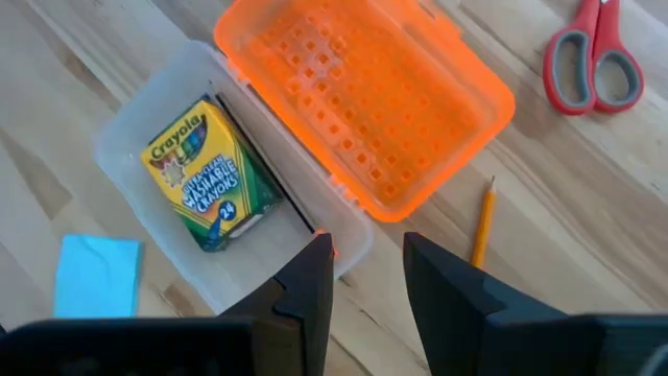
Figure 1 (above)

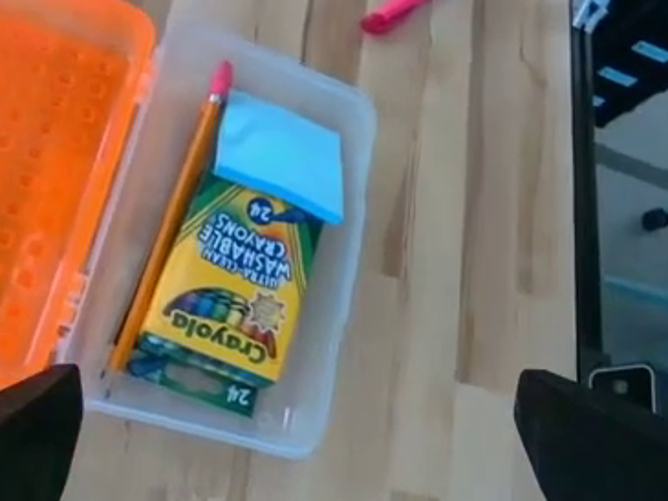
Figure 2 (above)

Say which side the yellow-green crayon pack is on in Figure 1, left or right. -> left
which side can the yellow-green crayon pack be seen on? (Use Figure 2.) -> left
